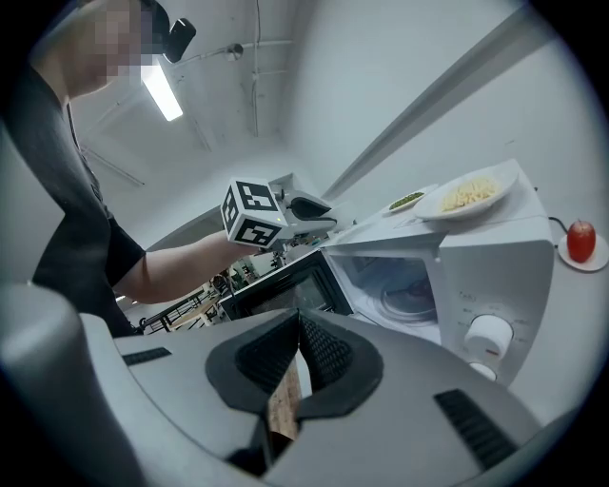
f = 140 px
Question: what is distance of pixel (321, 112) to the camera
A rough figure will do.
Answer: Around 1.3m.

Question: what is distance of pixel (399, 146) to the camera
A rough figure will do.
Answer: Around 1.0m.

Question: what is distance of pixel (314, 177) to the camera
A rough figure will do.
Answer: Around 2.3m.

